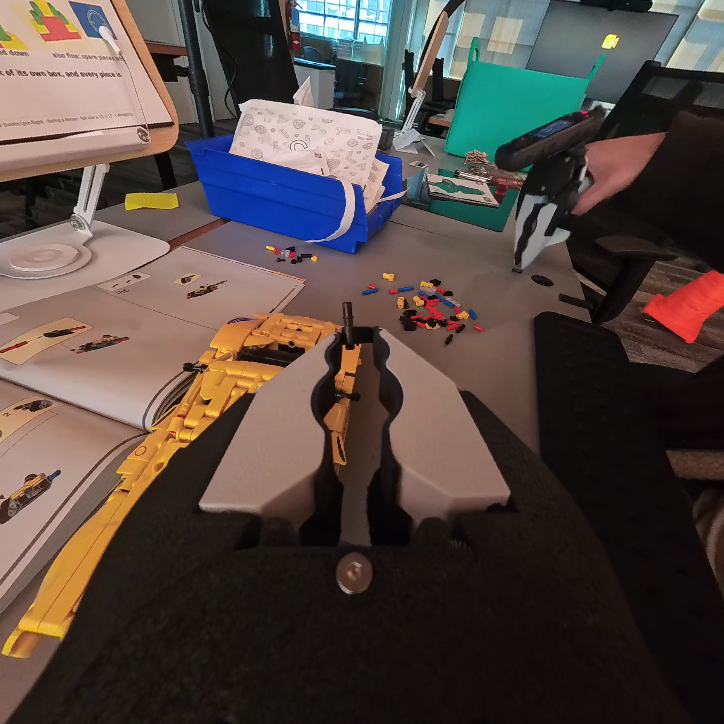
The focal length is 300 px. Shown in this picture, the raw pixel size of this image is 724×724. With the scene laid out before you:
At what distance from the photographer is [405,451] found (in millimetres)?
76

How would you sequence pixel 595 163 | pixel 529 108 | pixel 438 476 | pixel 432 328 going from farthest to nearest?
pixel 529 108, pixel 595 163, pixel 432 328, pixel 438 476

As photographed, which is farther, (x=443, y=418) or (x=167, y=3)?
(x=167, y=3)

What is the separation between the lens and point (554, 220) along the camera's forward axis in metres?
0.42

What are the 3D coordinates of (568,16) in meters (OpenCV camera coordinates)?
(2.924, -4.904, 4.311)

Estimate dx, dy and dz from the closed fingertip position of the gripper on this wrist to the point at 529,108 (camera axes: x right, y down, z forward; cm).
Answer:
(54.8, -81.4, 83.8)

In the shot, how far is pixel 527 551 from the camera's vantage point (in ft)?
0.18

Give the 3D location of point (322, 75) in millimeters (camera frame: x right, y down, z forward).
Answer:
(-533, -3916, 4148)

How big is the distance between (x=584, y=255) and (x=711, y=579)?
1.04 meters

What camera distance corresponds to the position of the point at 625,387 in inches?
12.00

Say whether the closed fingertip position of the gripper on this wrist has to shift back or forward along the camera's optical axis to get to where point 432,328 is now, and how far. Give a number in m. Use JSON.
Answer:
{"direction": "forward", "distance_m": 0.211}

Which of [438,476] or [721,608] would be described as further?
[721,608]

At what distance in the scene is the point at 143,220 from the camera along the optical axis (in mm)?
475

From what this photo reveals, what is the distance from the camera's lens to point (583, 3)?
4.20 m

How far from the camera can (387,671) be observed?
40mm

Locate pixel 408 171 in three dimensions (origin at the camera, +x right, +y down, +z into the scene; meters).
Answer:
(0.140, -0.574, 0.915)

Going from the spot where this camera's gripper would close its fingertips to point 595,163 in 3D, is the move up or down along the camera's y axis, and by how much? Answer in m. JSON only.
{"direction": "up", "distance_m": 0.244}

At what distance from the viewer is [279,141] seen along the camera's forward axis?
500 millimetres

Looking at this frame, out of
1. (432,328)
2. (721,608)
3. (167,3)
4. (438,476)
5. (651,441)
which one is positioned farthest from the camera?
(167,3)

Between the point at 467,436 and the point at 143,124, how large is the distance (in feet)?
1.48

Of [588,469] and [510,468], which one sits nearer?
[510,468]

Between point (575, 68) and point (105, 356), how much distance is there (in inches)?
276.05

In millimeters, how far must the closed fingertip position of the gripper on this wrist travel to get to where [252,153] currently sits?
501

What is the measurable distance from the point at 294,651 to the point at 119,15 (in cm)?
52.8

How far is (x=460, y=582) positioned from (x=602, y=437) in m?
0.28

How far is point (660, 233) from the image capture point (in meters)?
0.86

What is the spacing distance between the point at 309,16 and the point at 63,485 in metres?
7.37
